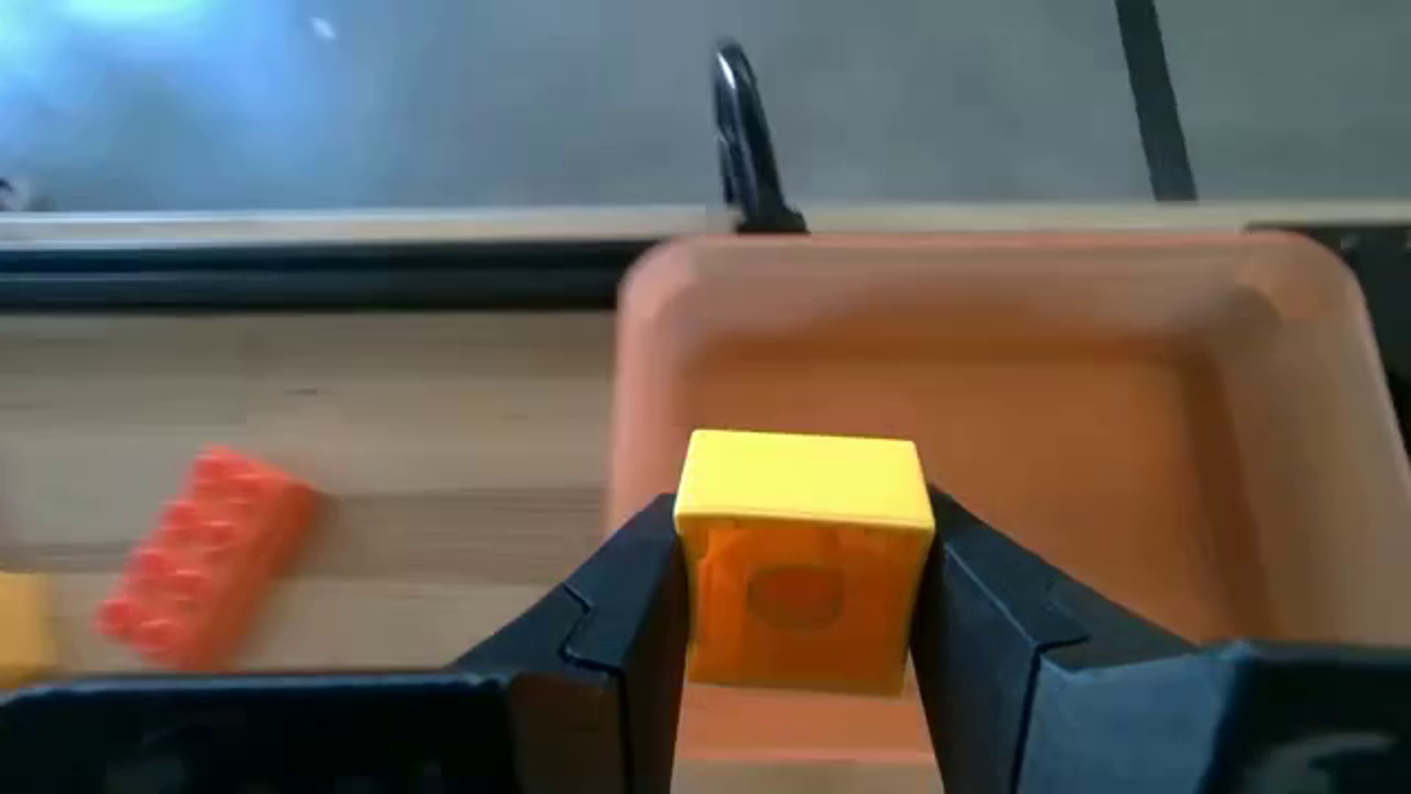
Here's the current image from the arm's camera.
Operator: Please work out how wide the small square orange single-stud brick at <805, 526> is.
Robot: ~2.8 cm.
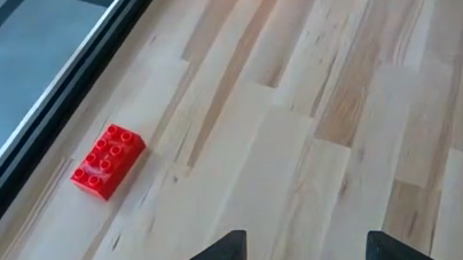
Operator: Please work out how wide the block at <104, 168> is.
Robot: ~3.6 cm.
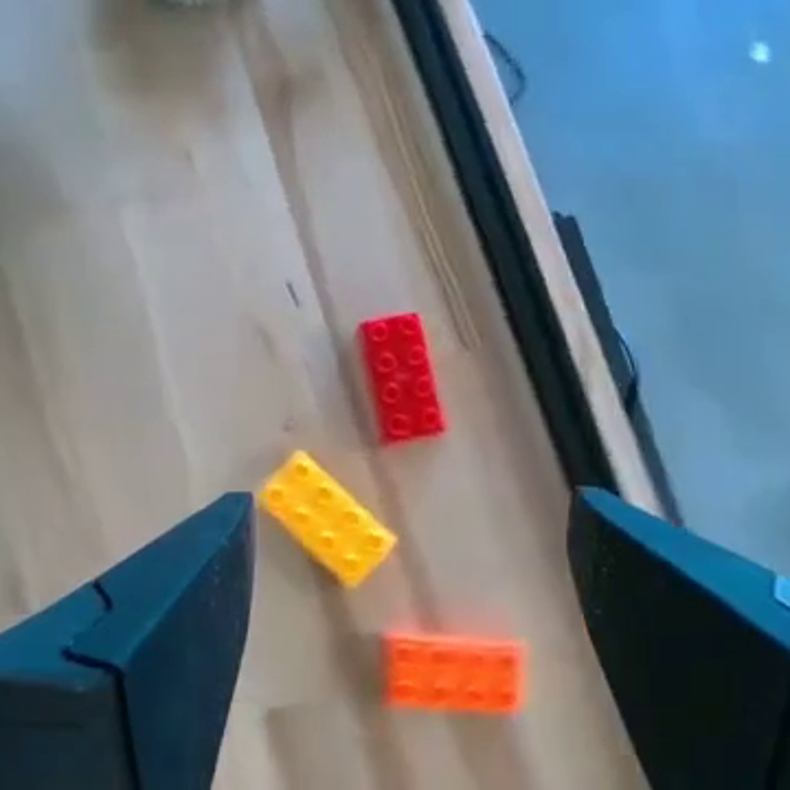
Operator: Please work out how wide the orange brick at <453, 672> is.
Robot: ~3.3 cm.
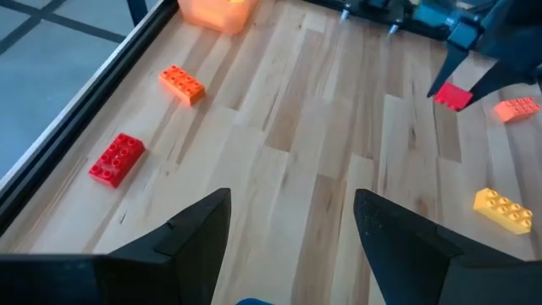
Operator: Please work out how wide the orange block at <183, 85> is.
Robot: ~3.5 cm.
